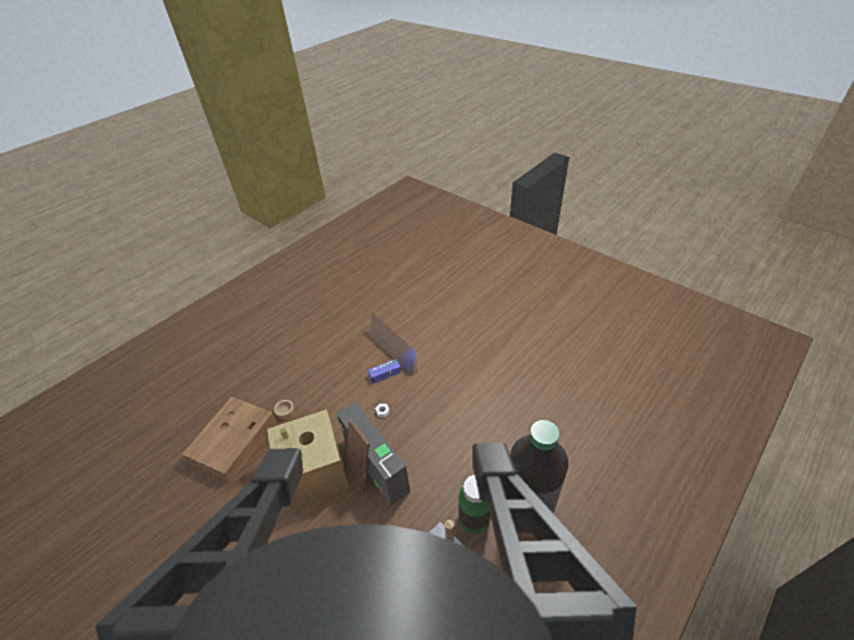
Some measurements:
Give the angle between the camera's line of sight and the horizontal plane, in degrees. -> about 45°
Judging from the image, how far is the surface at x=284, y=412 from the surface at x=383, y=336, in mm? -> about 214 millimetres
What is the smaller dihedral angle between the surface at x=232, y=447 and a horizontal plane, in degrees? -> about 1°
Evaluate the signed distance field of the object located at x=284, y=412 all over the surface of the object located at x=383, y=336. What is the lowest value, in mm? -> about 190 millimetres
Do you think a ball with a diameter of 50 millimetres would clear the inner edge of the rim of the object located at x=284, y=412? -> no
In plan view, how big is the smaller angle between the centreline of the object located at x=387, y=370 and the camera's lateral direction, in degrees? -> about 25°
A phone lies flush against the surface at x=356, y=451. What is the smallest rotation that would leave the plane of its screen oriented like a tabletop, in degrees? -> about 77°
